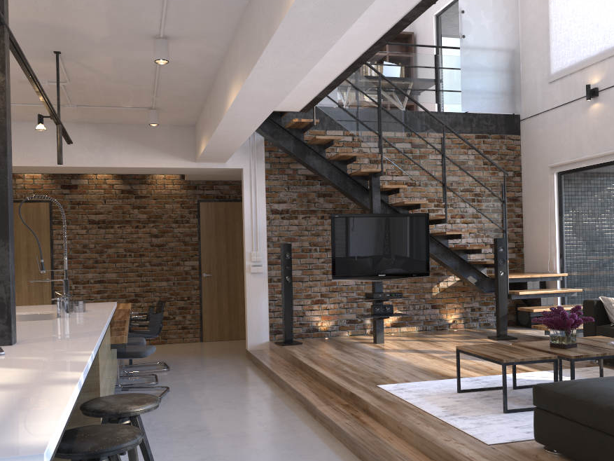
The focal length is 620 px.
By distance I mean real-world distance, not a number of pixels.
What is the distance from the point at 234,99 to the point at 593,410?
311cm

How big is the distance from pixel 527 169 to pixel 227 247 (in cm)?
445

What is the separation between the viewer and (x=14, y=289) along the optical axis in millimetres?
2781

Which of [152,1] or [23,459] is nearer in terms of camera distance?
[23,459]

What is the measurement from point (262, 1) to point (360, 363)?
3642mm

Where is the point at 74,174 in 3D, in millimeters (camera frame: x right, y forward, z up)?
(-3316, 8859, 793)

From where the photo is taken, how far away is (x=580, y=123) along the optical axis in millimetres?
7623

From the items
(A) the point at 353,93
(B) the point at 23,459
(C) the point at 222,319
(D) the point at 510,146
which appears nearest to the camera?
(B) the point at 23,459

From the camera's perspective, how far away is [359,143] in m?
8.14

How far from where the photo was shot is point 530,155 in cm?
858

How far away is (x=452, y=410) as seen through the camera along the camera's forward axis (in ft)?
13.4

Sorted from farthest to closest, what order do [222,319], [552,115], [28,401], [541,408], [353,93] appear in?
1. [222,319]
2. [552,115]
3. [353,93]
4. [541,408]
5. [28,401]

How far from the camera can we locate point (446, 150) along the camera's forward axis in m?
7.40

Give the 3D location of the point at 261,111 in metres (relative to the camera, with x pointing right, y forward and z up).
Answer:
(-0.36, 4.98, 0.95)

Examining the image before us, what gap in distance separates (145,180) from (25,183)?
64.0 inches

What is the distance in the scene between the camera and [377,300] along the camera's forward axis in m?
7.26

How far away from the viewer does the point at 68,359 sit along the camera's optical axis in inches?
90.1

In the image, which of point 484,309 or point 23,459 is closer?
point 23,459

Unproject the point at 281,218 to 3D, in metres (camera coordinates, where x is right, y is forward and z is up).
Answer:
(-0.32, 7.83, 0.15)

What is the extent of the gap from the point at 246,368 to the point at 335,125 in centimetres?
329

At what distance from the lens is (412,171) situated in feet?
23.9

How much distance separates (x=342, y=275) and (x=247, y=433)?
2.89m
